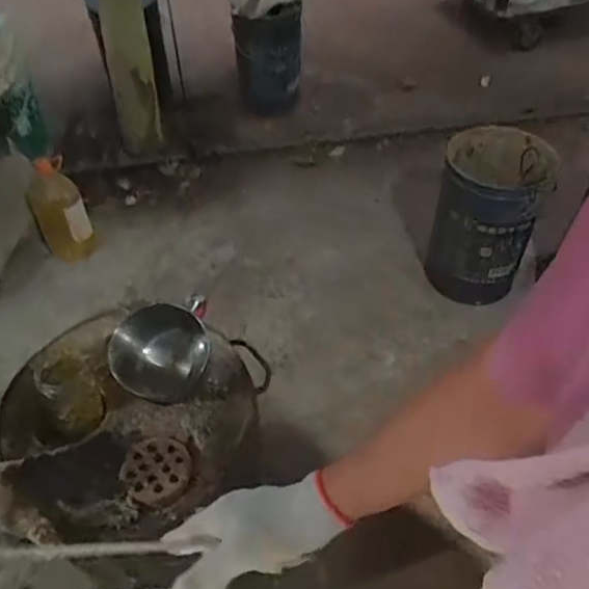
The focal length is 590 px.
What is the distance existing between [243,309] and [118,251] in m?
0.556

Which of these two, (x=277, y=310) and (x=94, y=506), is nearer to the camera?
(x=94, y=506)

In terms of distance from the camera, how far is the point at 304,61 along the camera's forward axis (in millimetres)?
2403

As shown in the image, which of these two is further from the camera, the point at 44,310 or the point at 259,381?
the point at 44,310

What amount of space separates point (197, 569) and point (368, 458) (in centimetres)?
16.3

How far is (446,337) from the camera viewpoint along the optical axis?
1.722 metres

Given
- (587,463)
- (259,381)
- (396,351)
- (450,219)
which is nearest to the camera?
(587,463)

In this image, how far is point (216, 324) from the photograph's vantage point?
1.600 metres

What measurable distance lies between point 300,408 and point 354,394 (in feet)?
0.522

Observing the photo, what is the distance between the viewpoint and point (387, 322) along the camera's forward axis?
1.704 meters

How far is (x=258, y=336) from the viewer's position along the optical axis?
5.426 feet

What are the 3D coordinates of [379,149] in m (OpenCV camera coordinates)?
(0.340, -0.581, 2.337)

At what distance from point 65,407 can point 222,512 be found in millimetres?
399

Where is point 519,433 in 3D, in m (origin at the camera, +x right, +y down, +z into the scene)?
(0.170, 0.105, 0.445)

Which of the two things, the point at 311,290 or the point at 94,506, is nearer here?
the point at 94,506

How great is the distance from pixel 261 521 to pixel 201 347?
421 mm

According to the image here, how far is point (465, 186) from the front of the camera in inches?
57.27

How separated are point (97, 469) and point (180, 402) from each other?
0.145 metres

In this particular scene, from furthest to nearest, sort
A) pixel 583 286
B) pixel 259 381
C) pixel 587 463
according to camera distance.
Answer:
pixel 259 381 → pixel 583 286 → pixel 587 463

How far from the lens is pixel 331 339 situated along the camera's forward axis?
1.685 metres

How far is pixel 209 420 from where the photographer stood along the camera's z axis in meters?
0.845

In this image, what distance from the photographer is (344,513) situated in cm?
48.4

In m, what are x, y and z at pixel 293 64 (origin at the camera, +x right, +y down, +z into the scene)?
(-0.004, -0.908, 2.311)
